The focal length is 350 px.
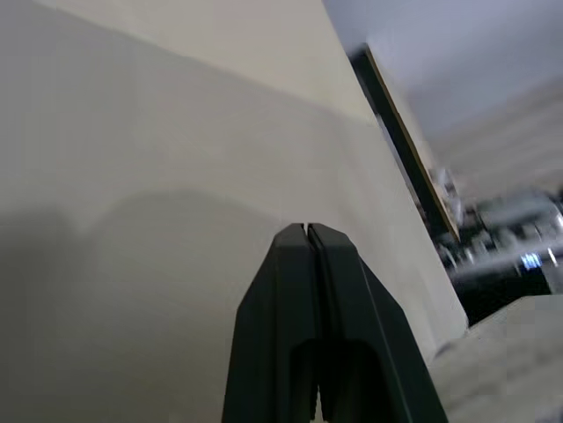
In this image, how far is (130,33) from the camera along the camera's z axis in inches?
6.28

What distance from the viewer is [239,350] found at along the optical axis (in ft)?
0.198

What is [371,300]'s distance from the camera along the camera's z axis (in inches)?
2.55

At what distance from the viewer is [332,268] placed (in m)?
0.069

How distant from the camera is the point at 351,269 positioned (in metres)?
0.070

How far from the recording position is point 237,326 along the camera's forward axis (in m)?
0.063

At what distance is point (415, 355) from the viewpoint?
0.060 m

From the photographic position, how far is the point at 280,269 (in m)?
0.069

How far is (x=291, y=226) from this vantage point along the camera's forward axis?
0.090 m
